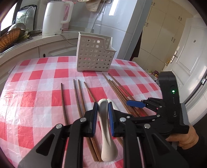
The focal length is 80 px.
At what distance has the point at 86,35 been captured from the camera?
21.0 cm

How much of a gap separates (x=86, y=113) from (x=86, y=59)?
22.8 centimetres

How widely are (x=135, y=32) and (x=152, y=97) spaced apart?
58.6 centimetres

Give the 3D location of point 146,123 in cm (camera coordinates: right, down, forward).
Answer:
(4.5, 4.0, 6.8)

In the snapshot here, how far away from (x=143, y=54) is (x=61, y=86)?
2.298 meters

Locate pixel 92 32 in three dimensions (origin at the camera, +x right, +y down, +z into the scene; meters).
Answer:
(-0.089, -0.461, 0.583)

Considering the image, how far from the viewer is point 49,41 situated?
0.343 meters

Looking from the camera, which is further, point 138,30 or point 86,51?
point 138,30

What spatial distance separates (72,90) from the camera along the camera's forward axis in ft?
0.760

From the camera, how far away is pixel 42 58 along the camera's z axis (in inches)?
12.29

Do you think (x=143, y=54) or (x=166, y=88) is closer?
(x=166, y=88)

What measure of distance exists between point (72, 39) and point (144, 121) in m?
0.615

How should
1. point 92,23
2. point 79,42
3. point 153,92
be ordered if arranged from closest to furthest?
point 79,42 → point 153,92 → point 92,23

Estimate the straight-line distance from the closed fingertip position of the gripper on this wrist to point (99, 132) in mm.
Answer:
83

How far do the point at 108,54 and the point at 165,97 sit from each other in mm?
251

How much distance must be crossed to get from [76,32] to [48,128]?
0.652m

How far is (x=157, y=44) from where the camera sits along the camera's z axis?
155.9 centimetres

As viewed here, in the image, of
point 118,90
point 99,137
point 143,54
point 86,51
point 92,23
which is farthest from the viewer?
point 143,54

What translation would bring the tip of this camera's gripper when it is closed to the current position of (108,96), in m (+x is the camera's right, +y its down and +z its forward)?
(0.018, 0.003, 0.122)

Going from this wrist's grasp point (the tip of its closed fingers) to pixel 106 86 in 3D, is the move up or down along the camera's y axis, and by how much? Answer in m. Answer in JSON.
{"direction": "up", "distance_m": 0.029}

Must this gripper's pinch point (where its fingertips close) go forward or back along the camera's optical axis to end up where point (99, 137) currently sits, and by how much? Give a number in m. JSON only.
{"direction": "forward", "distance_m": 0.023}

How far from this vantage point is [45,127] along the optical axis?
0.127 metres

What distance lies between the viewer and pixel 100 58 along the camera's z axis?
29.4 cm

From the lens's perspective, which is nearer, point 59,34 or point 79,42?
point 79,42

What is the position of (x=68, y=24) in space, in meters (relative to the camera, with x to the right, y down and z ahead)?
(-0.315, -0.553, 0.522)

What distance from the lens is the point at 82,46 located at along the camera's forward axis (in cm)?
23.6

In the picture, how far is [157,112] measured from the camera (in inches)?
4.74
